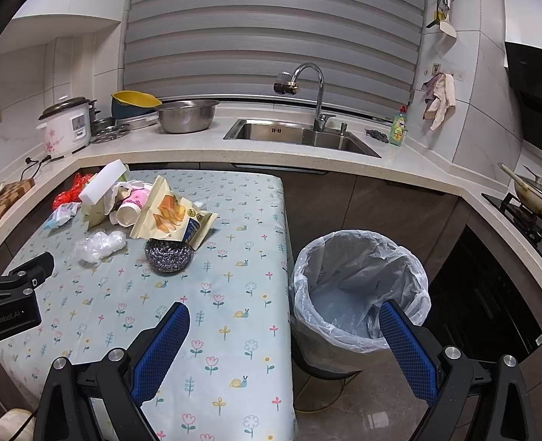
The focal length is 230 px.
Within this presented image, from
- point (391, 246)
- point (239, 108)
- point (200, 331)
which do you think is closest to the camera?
point (200, 331)

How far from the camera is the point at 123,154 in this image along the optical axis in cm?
65.6

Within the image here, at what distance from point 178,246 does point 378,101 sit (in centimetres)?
129.8

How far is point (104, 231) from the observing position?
0.425 m

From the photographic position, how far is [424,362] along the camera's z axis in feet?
0.191

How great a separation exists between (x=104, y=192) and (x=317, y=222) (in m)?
0.679

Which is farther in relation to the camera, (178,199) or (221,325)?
(178,199)

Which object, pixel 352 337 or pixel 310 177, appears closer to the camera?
pixel 352 337

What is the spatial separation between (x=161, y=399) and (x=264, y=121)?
1164mm

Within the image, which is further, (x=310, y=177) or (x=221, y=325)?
(x=310, y=177)

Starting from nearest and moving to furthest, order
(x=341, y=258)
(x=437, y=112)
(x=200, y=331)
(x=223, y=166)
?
(x=200, y=331)
(x=341, y=258)
(x=223, y=166)
(x=437, y=112)

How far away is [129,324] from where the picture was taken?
261 millimetres

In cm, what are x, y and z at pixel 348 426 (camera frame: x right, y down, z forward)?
(30.2, 82.9, 64.6)

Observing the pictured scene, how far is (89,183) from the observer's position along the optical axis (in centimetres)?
36.8

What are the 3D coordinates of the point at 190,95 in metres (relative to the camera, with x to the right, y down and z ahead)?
(-0.443, -0.687, 1.111)

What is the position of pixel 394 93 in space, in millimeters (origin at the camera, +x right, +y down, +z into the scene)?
(691, -754, 1086)

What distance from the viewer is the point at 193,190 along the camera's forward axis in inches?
23.11

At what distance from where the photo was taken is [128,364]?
6.1 centimetres

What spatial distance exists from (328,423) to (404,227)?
0.870 meters

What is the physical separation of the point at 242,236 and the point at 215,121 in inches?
31.38

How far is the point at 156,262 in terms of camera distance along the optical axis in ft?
1.093

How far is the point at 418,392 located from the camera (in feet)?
0.182

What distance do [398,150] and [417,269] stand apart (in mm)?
801
